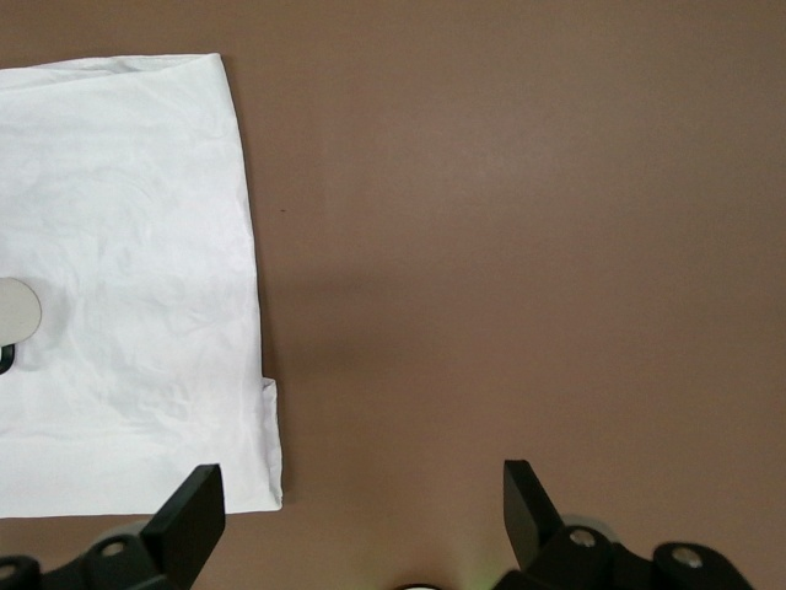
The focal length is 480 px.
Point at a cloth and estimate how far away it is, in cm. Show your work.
Pixel: (122, 246)
Edges: (132, 57), (141, 513)
Apparent size = sqrt((141 - 132)^2 + (513 - 57)^2) = 456 px
True size ≈ 59.8 cm
Distance = focal length * true size / apparent size = 480 * 59.8 / 456 = 62.9 cm
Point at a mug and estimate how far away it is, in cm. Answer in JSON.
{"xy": [14, 310], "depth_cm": 57.4}
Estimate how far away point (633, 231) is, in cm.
59.3
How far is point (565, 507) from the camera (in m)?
0.664
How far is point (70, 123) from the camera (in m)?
0.579
